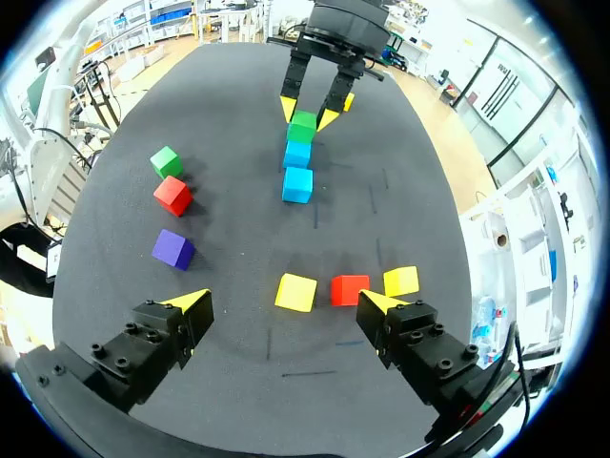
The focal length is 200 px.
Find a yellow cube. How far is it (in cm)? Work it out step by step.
Location: (297, 290)
Endpoints: (278, 288), (313, 297)
Size in pixels = √((313 − 278)² + (297 − 288)²) = 36 px
True size ≈ 3.3 cm
Distance = focal length × true size / size in pixels = 200 × 3.3 / 36 = 18.3 cm
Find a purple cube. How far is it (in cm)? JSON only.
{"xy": [174, 250], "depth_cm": 16.6}
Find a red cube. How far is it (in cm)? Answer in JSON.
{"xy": [172, 193], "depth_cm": 18.8}
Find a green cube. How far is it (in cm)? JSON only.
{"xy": [166, 161], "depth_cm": 20.2}
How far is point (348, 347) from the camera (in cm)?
18.3
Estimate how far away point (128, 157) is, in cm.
22.9
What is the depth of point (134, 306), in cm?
16.0
